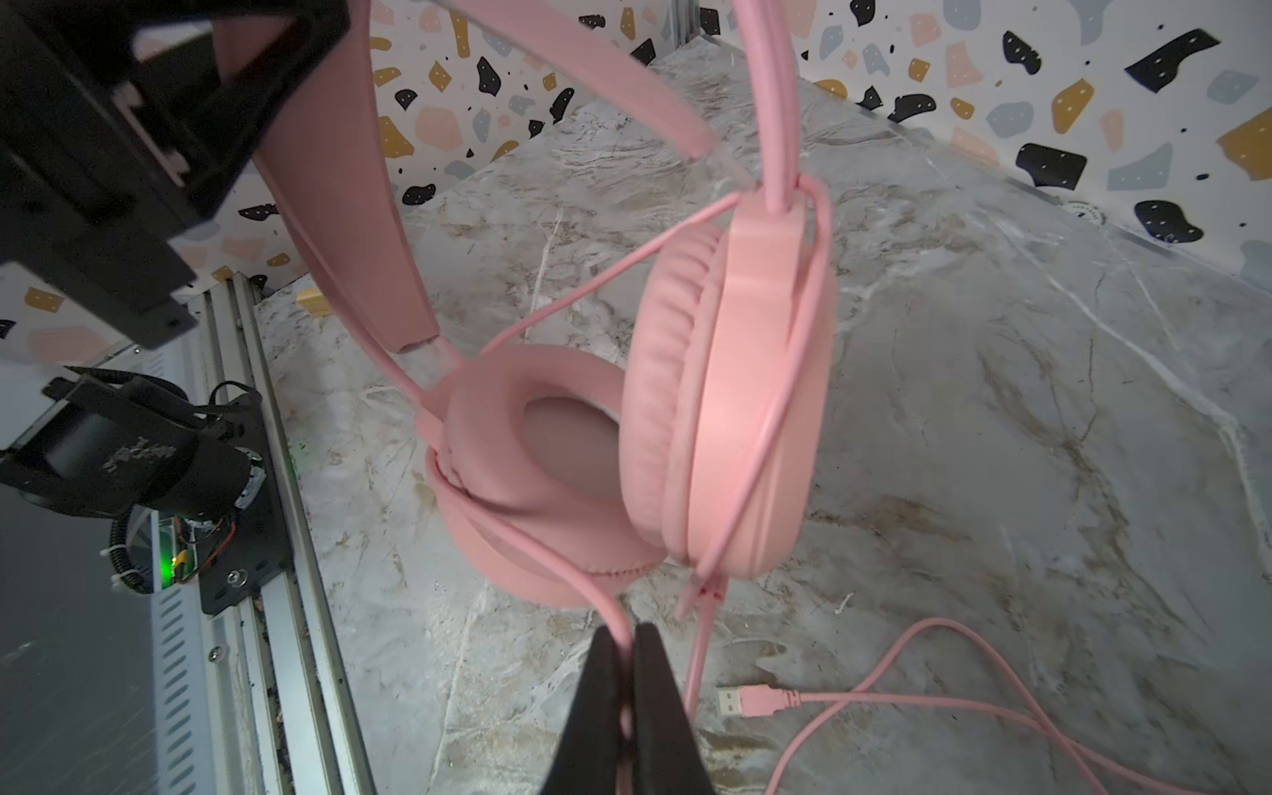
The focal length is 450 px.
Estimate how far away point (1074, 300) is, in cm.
36.5
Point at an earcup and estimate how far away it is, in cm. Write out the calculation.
Location: (686, 277)
Opposite edges: (625, 382), (701, 392)
Size in pixels = √((701 − 625)² + (392 − 382)²) = 77 px
True size ≈ 1.9 cm
Distance from the camera = focal length × true size ÷ size in pixels = 450 × 1.9 ÷ 77 = 11.1 cm
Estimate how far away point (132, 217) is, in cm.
10.4
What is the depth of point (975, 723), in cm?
25.2
